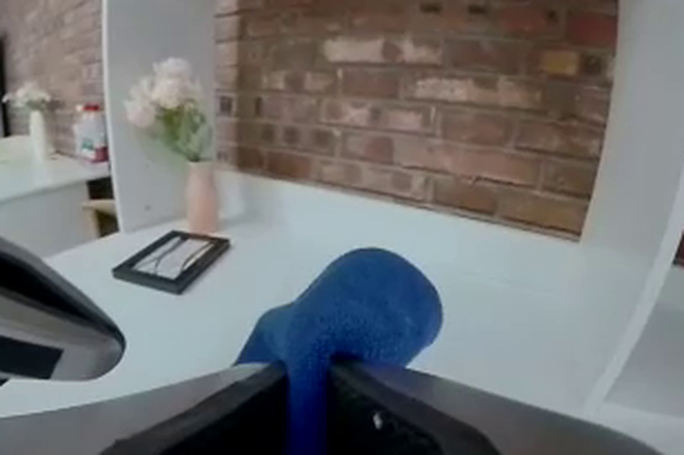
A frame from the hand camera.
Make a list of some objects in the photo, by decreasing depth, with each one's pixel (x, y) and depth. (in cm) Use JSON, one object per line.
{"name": "white flower bouquet", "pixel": [29, 96], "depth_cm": 119.1}
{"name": "pink vase", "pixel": [200, 185], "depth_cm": 55.3}
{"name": "white flower bouquet", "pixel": [165, 105], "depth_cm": 44.5}

